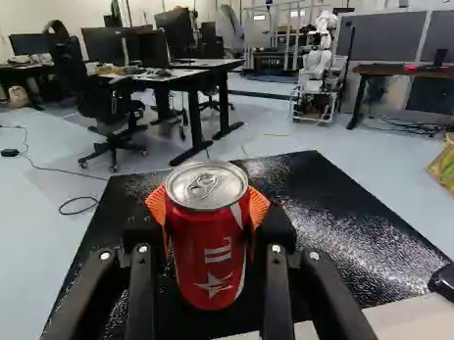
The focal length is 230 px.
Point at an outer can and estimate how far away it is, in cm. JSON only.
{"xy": [206, 193], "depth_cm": 15.0}
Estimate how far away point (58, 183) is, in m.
1.983
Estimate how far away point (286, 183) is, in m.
0.447
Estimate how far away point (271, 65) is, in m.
5.611
